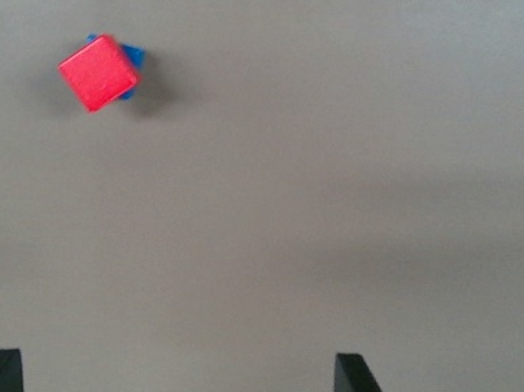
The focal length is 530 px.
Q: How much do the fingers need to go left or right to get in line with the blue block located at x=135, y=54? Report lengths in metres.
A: 0.06m left.
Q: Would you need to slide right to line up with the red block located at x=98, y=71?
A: Nope.
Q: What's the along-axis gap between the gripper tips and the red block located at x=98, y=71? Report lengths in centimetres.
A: 30cm.
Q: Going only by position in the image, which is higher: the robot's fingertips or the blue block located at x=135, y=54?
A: The blue block located at x=135, y=54.
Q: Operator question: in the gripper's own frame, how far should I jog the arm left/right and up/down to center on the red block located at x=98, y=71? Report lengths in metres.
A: 0.09m left, 0.11m up.
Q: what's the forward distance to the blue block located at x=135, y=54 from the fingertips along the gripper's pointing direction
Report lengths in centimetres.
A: 36cm.
